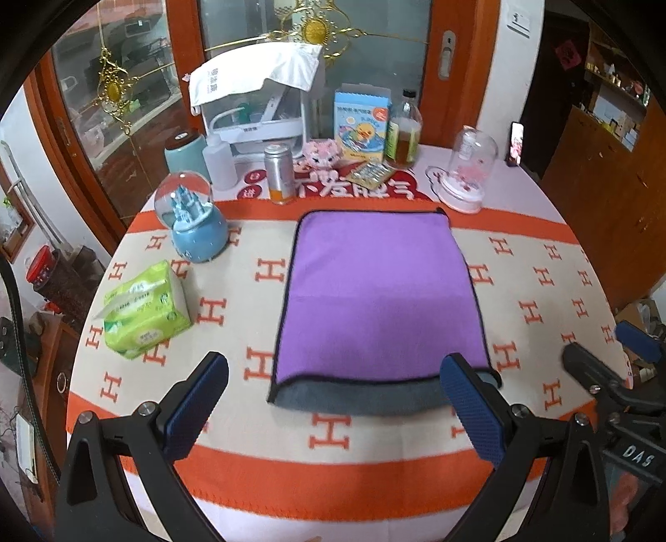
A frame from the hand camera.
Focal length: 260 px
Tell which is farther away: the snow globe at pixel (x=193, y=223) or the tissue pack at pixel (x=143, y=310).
The snow globe is further.
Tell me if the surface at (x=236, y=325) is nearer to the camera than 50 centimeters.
Yes.
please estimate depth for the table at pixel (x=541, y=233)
Looks like 46.2 centimeters.
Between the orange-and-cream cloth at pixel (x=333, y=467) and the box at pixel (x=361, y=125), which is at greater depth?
The box, by depth.
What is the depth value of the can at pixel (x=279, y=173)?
Looks like 43.2 centimeters.
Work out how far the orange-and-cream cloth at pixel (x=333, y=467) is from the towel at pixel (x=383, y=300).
About 23.3 centimeters.
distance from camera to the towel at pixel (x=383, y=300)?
36.1 centimeters, roughly.
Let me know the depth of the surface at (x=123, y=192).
86.4 centimeters, roughly.
